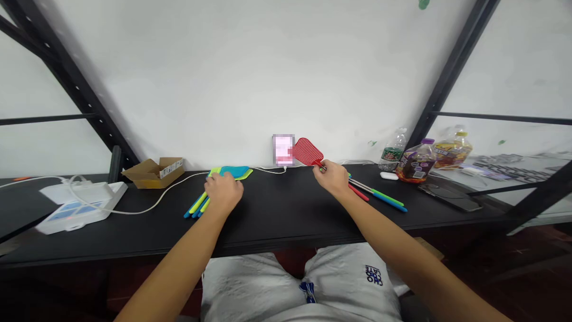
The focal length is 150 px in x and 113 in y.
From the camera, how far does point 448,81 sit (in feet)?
1.599

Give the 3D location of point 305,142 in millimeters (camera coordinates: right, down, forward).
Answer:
(54, -66, 408)

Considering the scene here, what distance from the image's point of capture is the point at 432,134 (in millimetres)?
651

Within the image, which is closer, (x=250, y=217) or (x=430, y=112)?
(x=250, y=217)

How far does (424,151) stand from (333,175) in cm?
43.8

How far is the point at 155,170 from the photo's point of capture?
59.1 cm

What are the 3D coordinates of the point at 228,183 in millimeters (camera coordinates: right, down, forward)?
(-144, 74, 388)

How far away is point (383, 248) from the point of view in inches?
10.83

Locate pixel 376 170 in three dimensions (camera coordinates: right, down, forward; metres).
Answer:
(0.397, 0.056, 0.645)

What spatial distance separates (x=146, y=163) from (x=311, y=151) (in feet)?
2.010

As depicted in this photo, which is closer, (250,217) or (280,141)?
(250,217)

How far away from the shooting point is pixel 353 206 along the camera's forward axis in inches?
13.54

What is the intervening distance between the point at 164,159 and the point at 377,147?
0.908 metres

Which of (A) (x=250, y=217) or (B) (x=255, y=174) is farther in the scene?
(B) (x=255, y=174)

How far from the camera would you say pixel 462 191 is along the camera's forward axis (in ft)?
1.618

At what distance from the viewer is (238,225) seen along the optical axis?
17.62 inches

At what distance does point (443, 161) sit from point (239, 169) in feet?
2.807

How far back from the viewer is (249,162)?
65.1cm

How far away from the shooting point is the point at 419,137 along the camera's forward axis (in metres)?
0.633

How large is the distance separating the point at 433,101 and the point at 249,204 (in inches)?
32.71

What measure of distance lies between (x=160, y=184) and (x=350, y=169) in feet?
2.441
